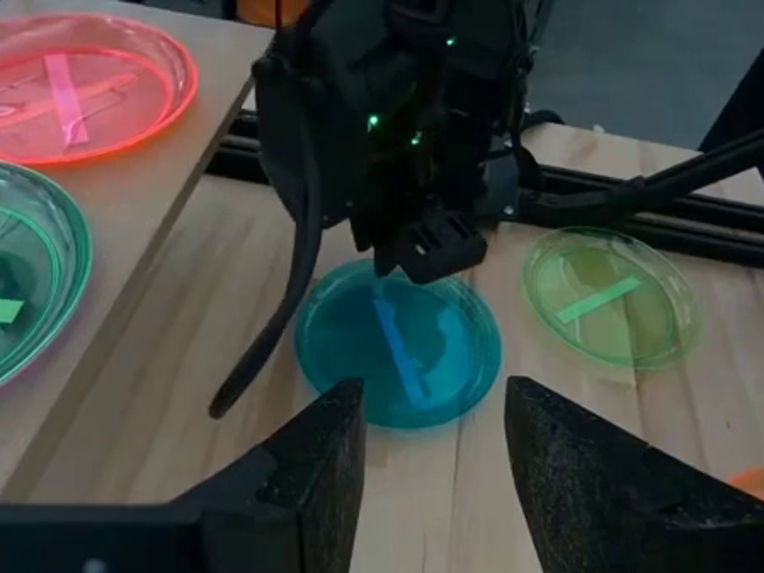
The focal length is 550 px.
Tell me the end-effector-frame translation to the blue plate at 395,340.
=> left by 11 mm, then down by 111 mm, then forward by 297 mm
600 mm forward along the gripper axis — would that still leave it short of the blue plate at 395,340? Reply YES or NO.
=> NO
